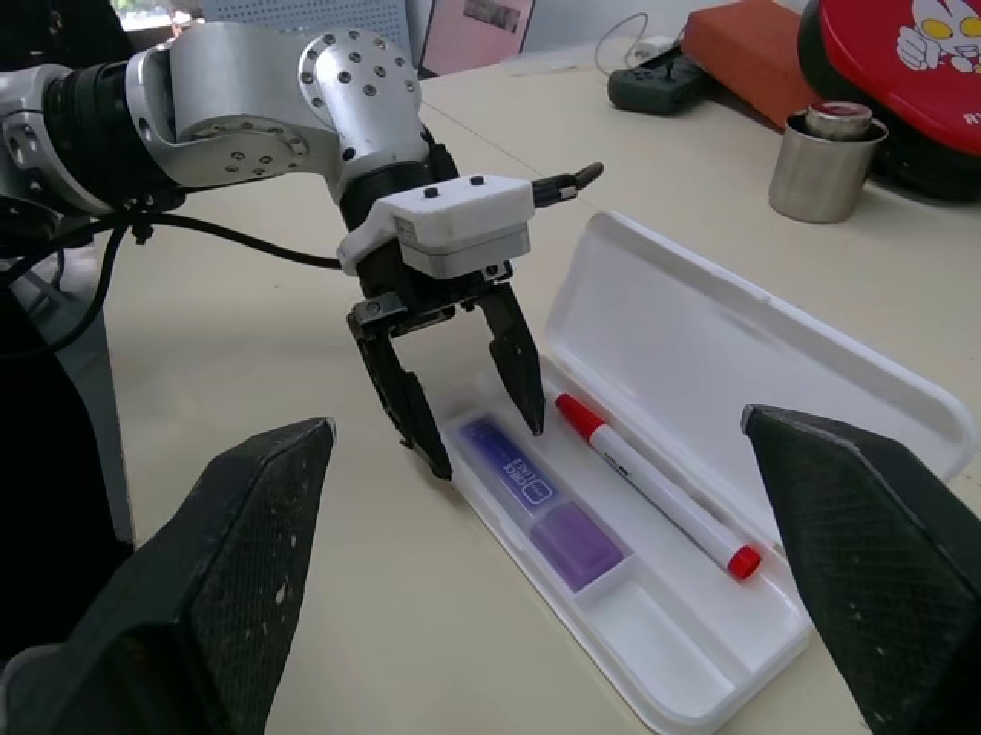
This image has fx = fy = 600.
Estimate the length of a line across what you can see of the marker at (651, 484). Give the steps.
Real size ≈ 12.7 cm
Edge pixels: (555, 402), (753, 572)
Size in pixels = √((753 − 555)² + (572 − 402)²) = 261 px
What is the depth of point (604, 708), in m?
0.227
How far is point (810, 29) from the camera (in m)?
0.533
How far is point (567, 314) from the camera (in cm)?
34.8
